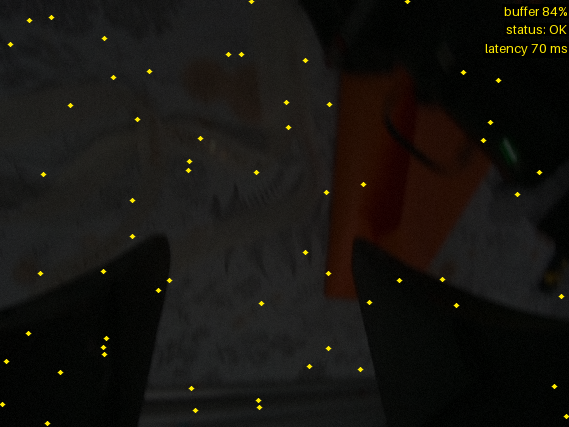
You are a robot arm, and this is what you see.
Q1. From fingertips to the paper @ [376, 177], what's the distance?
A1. ~22.1 centimetres.

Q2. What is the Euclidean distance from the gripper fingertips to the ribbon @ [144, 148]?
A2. ~14.9 centimetres.

